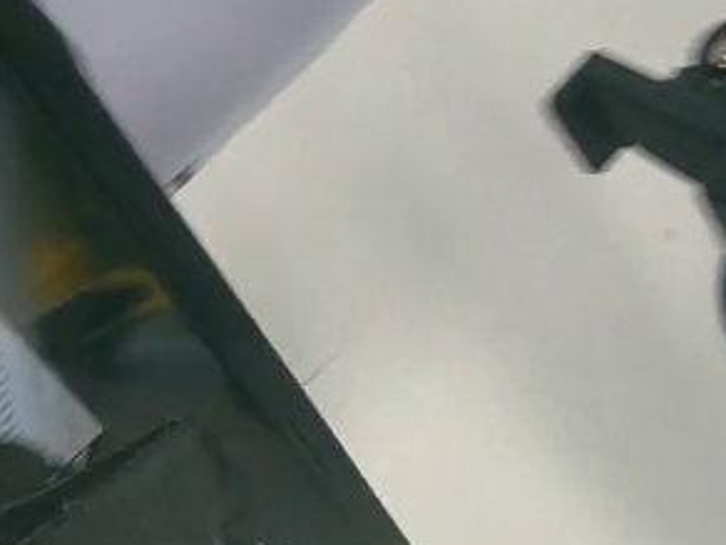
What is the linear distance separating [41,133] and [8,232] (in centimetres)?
3.0

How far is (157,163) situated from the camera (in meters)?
0.786

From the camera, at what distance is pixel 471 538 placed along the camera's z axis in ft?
1.495

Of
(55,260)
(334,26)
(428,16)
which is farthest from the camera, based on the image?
(334,26)

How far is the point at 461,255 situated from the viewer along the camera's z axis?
529 millimetres

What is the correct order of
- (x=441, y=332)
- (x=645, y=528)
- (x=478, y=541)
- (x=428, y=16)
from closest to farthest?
(x=645, y=528) → (x=478, y=541) → (x=441, y=332) → (x=428, y=16)

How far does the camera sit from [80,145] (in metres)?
0.133

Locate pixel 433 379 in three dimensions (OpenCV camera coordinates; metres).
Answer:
(0.038, 0.056, 0.507)

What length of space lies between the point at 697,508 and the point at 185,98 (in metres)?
0.506

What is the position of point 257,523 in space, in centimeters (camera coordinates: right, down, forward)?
(-1.9, 4.6, 18.1)

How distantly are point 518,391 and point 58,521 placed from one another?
1.261 ft

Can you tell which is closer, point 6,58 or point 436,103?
point 6,58

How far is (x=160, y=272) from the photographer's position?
0.143 metres

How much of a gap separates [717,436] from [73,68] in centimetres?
34.3

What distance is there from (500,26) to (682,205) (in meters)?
0.185

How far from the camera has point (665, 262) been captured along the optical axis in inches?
17.75

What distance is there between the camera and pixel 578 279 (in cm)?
47.7

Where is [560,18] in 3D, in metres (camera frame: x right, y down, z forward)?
(0.114, -0.146, 0.555)

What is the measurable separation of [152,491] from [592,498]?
335 millimetres

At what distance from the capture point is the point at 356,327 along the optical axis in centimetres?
55.6

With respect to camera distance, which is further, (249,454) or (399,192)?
(399,192)

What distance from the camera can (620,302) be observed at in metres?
0.457

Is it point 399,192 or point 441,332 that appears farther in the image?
point 399,192
